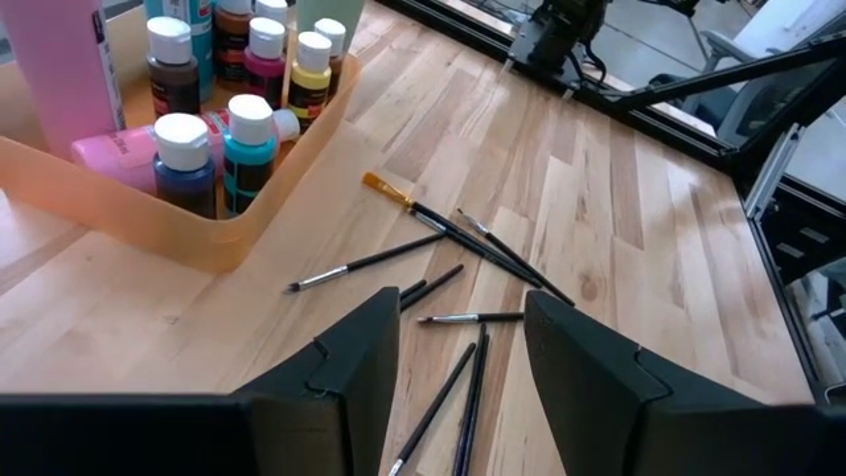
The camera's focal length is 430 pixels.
Where would the pink bottle @ (262, 53) land, bottom or top, once the image is given a quarter-turn counterclockwise?
Bottom
Which side edge of the image, left or right, would the pink bottle @ (262, 53) reach first if pushed sideways along the shortest route out?
Left
